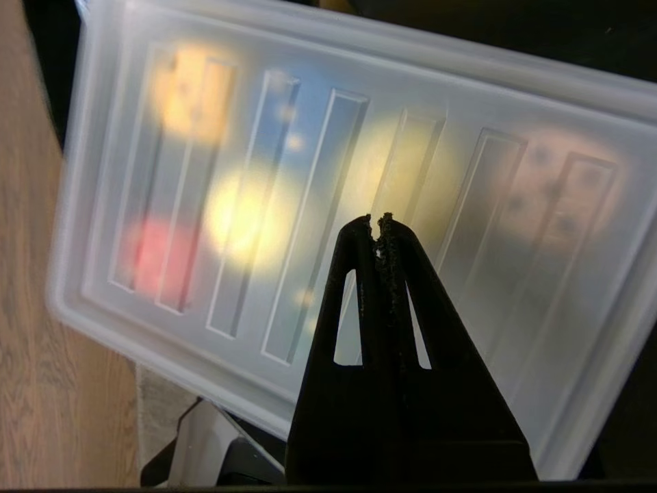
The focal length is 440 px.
Estimate depth: the surface at (558,85). Answer in cm. Roughly is fine. Write numbers in words.
sixteen centimetres
What is the distance between the camera and the dice @ (560,185) in cm? Roughly is fine. Write numbers in words.
seventeen centimetres
distance camera the surface at (123,51)
Answer in cm. Roughly is fine. Write numbers in words.
twenty-one centimetres
how far away is the surface at (156,321) from the camera in this shot
Answer in cm. Roughly is fine. Write numbers in words.
twenty-three centimetres
Kindly provide the distance between the dice @ (560,185) and the surface at (501,96). Answer in cm. Roughly is fine. Write numbers in words.
four centimetres
Depth reading at the surface at (103,305) in cm? Roughly is fine. Write numbers in words.
twenty-four centimetres
Determine whether the surface at (415,213) is located at a distance greater than 29 centimetres from the camera. Write 1 for yes and 0 for no.
0
